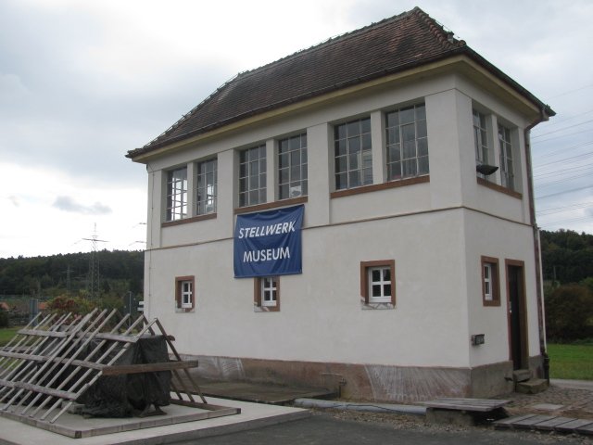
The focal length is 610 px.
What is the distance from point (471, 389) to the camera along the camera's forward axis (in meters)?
11.4

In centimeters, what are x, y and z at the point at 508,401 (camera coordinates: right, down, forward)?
(363, 308, 1048)

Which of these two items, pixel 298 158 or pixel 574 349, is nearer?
pixel 298 158

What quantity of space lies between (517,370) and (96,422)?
29.9 ft

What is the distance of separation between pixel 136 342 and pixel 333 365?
5008 millimetres

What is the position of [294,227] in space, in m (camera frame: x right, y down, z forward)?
(-0.06, 0.12, 14.84)

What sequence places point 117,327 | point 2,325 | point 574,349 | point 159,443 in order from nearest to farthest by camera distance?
point 159,443, point 117,327, point 574,349, point 2,325

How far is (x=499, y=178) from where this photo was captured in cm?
1425

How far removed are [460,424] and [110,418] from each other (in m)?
5.69

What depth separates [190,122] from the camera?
1930cm

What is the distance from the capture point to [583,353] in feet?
85.8

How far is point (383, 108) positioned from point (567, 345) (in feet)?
81.8

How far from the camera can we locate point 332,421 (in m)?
10.6

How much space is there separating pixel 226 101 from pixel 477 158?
28.3 feet

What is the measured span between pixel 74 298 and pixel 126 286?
94.7 feet

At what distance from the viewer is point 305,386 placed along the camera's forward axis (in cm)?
1405

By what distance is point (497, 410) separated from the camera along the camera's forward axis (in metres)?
10.1

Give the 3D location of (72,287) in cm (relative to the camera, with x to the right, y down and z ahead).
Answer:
(-2823, 824, 7700)

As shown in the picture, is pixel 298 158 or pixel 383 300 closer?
pixel 383 300

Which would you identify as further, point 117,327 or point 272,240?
point 272,240

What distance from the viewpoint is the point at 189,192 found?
18.1 meters

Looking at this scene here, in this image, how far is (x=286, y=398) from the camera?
1230 cm

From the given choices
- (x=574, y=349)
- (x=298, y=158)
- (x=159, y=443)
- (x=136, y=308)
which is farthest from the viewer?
(x=574, y=349)
